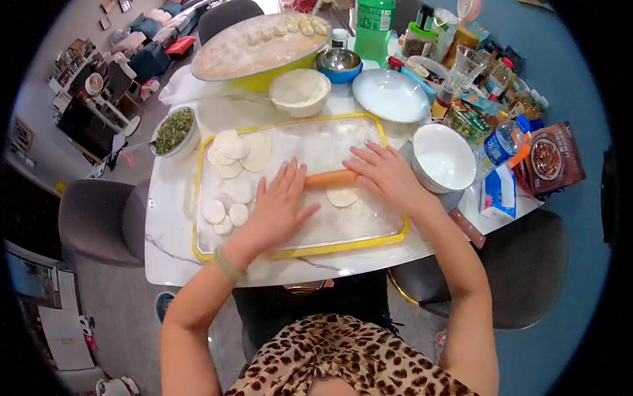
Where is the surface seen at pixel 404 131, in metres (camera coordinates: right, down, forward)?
(0.234, -0.158, 0.433)

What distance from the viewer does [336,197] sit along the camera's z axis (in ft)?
1.233

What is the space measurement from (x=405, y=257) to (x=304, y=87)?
0.430 metres

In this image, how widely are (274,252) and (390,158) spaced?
10.84 inches

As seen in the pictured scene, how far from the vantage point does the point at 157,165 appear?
46.8 centimetres

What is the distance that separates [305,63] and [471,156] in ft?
1.559

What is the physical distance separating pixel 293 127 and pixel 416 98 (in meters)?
0.328

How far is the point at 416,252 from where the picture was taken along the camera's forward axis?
1.144 feet

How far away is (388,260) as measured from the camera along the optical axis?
1.143 feet

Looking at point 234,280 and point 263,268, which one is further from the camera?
point 263,268

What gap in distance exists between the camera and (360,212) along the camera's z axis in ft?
1.195

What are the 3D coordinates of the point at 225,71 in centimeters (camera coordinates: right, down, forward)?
(-18.8, -28.5, 36.9)

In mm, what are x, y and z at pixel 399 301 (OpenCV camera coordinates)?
(487, 555, 894)

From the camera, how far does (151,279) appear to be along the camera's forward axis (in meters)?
0.361

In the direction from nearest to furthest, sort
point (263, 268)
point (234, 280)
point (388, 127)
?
point (234, 280)
point (263, 268)
point (388, 127)

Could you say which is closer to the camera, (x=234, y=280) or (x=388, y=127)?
(x=234, y=280)

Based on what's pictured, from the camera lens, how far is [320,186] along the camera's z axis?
1.194 feet

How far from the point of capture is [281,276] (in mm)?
357

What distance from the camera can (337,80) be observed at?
46.5 centimetres

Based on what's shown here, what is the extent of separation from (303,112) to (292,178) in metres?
0.152

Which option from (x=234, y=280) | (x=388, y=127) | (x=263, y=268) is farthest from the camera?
(x=388, y=127)

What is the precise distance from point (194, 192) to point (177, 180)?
0.075 m
